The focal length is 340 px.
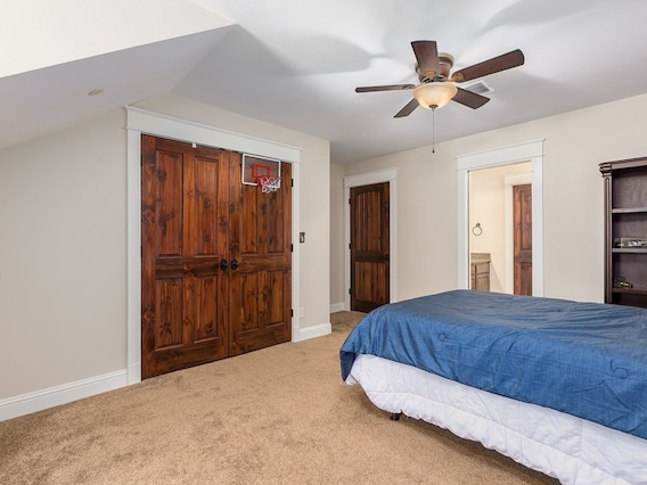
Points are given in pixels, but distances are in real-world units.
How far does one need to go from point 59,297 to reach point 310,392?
6.55ft

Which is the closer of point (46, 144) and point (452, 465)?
point (452, 465)

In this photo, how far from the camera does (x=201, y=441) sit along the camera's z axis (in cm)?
203

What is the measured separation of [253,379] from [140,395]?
851 millimetres

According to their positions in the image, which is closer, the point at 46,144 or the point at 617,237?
the point at 46,144

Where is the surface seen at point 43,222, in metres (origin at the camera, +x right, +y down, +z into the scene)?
(-2.00, -0.14, 2.49)

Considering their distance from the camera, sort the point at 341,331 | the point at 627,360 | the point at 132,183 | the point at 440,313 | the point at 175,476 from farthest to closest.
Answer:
the point at 341,331 > the point at 132,183 > the point at 440,313 > the point at 175,476 > the point at 627,360

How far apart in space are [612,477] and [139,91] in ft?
11.4

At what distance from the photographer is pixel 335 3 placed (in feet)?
5.96

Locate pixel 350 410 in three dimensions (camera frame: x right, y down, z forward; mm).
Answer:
(189, 1165, 2345)

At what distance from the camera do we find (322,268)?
4.36 metres

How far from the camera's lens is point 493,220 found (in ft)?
17.8

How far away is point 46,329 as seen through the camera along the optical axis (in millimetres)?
2499

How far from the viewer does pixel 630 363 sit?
52.6 inches

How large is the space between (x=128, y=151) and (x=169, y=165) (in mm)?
331

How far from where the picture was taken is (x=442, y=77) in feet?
6.94

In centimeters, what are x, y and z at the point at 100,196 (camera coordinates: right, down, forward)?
(-176, -37, 274)

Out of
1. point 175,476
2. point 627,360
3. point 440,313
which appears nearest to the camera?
point 627,360

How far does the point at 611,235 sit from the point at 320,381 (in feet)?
9.23

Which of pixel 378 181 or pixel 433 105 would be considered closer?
pixel 433 105

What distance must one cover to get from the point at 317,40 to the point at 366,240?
140 inches

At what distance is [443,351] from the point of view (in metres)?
1.88

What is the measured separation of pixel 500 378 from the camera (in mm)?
1648
